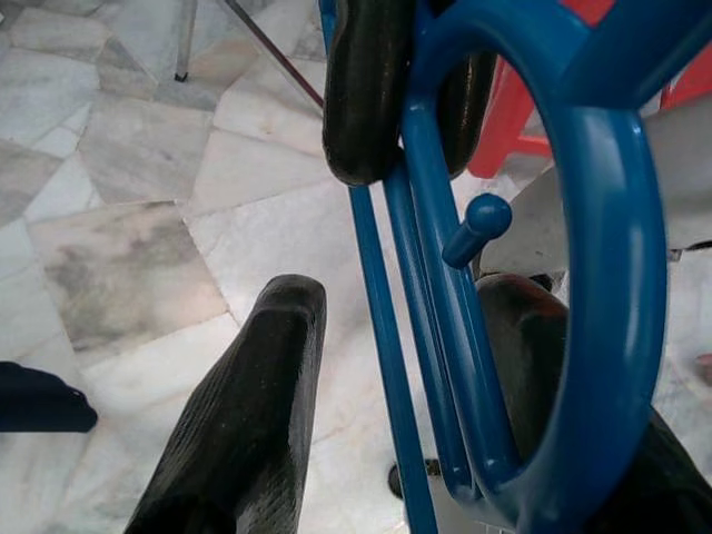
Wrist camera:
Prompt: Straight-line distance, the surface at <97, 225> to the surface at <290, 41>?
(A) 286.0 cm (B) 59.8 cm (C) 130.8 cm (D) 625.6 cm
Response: B

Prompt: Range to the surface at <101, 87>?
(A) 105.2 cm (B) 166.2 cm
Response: A

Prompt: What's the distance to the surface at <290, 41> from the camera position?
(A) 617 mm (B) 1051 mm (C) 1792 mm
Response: B

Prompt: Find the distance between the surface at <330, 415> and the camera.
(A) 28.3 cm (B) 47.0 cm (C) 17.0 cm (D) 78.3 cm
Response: D

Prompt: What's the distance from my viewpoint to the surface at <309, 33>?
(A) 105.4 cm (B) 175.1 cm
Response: A

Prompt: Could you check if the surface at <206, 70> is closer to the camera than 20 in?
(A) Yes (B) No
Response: B

